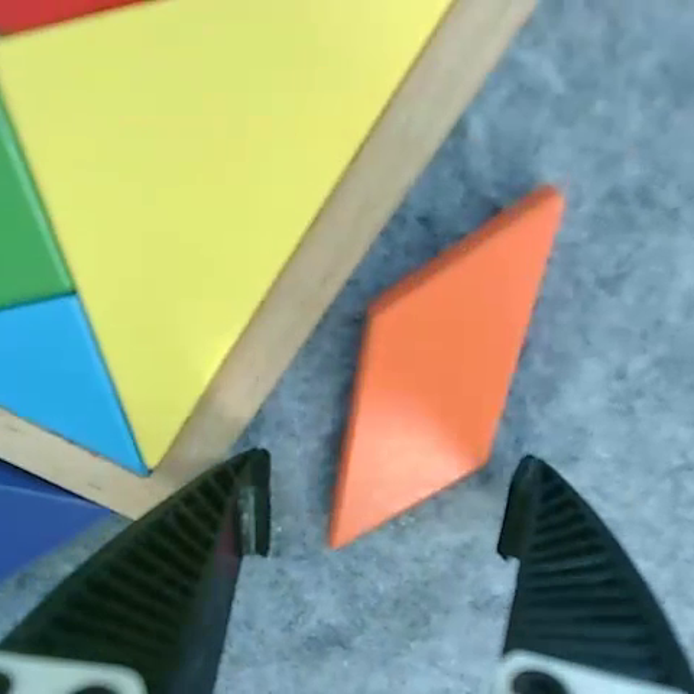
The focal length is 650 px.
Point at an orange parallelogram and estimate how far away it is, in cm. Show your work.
Pixel: (447, 363)
Edges: (361, 342), (508, 387)
Apparent span = √((508 − 361)² + (387 − 342)²) = 154 px
True span ≈ 2.7 cm
Distance = focal length × true span / apparent span = 650 × 2.7 / 154 = 11.4 cm
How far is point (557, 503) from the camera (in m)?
0.102
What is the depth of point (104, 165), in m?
0.095
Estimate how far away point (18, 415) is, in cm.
11.1
